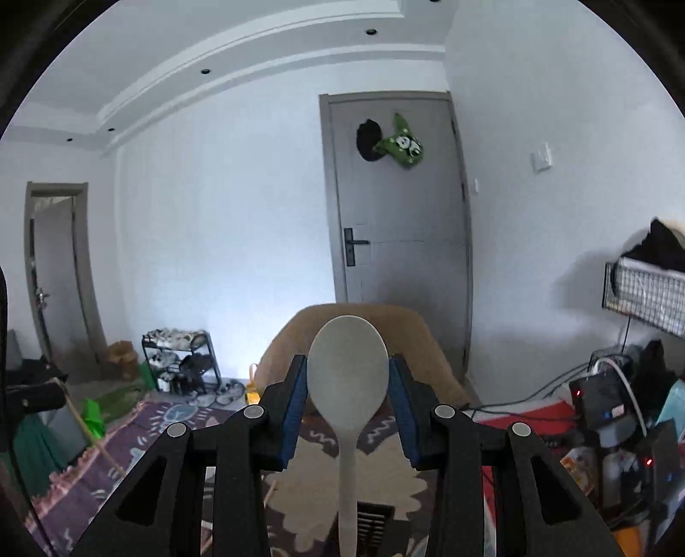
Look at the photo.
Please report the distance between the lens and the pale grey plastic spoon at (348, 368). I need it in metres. 0.12 meters
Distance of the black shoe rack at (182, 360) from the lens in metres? 1.79 meters
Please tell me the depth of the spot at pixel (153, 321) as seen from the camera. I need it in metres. 1.87 meters
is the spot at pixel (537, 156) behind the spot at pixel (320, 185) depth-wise No
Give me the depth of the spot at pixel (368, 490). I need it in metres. 0.30 meters
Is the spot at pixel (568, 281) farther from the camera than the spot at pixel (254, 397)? No
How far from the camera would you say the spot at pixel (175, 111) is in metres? 1.46 meters
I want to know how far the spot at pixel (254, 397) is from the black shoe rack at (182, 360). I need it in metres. 0.91 meters
